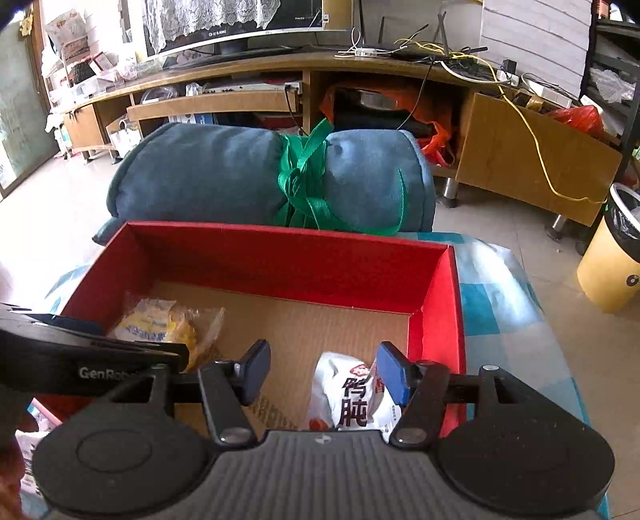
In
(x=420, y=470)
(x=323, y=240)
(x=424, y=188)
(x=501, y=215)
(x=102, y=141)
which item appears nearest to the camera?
(x=420, y=470)

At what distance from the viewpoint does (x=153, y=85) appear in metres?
0.696

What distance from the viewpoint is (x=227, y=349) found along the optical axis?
22.2cm

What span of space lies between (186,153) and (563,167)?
29.88 inches

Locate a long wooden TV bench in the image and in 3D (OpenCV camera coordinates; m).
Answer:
(267, 101), at (-0.138, -0.444, 0.650)

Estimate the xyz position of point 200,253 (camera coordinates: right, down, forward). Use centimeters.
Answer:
(-10.3, -2.1, 24.0)

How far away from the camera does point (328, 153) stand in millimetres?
323

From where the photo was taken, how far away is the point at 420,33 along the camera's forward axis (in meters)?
0.685

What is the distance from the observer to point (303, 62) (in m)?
0.595

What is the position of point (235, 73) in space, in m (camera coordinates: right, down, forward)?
(-0.248, -0.584, 0.681)

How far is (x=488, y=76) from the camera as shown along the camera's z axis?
1.688 feet

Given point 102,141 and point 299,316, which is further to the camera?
point 102,141

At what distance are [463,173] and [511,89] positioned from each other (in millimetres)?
257

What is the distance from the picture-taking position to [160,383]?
2.90 inches

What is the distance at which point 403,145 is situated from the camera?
0.322 metres

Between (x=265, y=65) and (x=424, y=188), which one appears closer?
(x=424, y=188)

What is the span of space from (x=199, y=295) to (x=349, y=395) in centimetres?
16.4

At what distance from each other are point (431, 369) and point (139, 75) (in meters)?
1.487

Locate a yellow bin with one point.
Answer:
[612,264]
